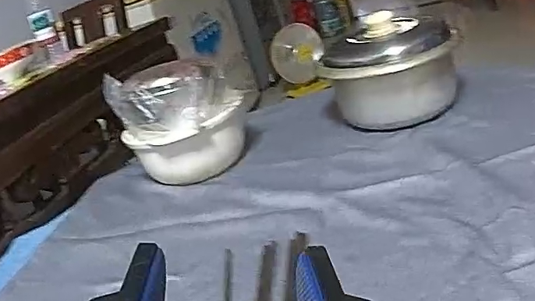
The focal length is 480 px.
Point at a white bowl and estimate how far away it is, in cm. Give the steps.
Location: (207, 153)
Endpoints: (140, 161), (245, 136)
Size in the image = √((245 - 140)² + (161 - 136)²) = 108 px
Real size ≈ 15.0 cm
Depth = focal length × real size / size in the image = 480 × 15.0 / 108 = 66.7 cm
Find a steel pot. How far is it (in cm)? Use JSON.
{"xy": [388, 69], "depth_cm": 55.0}
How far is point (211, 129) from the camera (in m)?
0.625
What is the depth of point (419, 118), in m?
0.587
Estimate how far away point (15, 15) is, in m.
2.005
